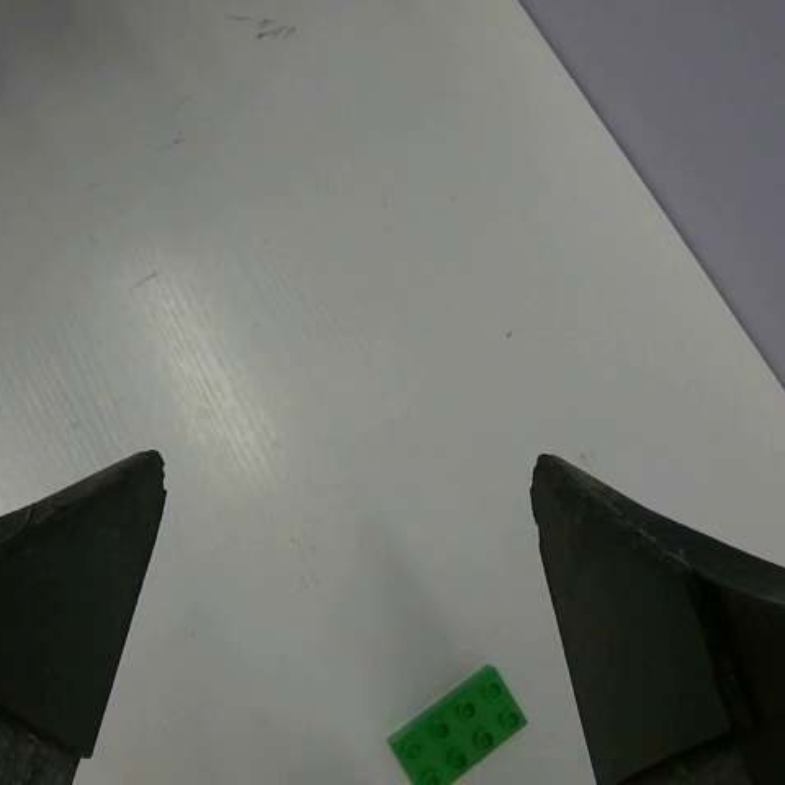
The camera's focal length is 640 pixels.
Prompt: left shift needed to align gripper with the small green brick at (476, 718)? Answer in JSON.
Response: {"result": false}

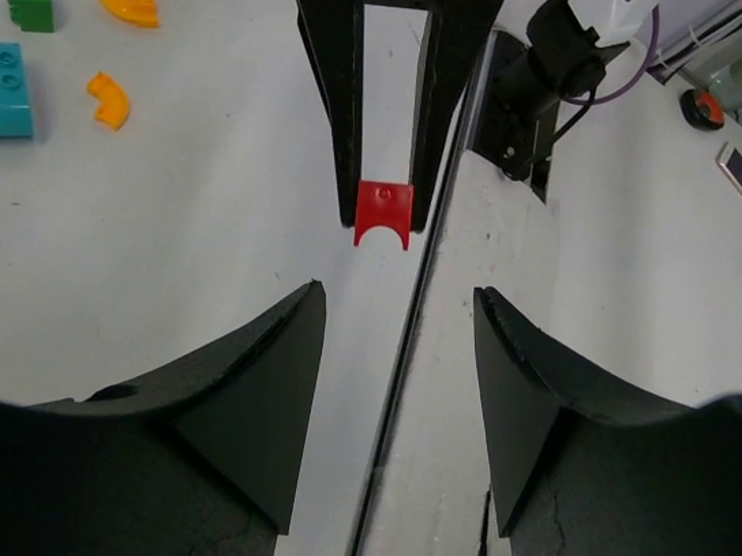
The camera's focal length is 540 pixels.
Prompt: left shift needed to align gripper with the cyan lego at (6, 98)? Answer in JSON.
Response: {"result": true}

